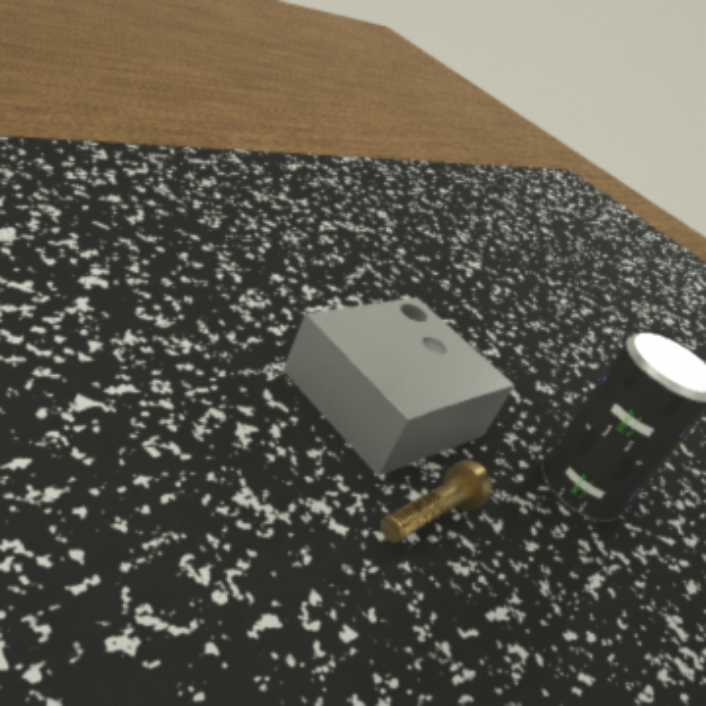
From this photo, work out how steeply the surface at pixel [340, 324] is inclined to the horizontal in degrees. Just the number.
0
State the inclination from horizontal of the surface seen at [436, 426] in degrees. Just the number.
90
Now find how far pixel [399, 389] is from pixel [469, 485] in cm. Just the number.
7.4
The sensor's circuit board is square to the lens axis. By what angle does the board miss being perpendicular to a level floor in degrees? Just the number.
32
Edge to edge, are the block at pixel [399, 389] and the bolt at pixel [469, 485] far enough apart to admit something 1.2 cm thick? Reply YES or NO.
YES
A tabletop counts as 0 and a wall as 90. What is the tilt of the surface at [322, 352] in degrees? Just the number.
90
